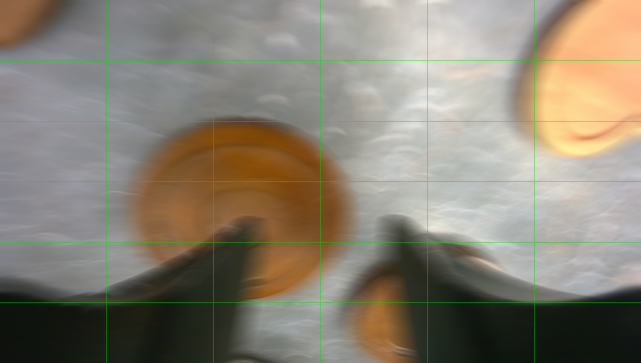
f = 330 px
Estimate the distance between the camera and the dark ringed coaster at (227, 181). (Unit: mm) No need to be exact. 161
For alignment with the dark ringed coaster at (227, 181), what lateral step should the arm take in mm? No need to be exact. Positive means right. -46
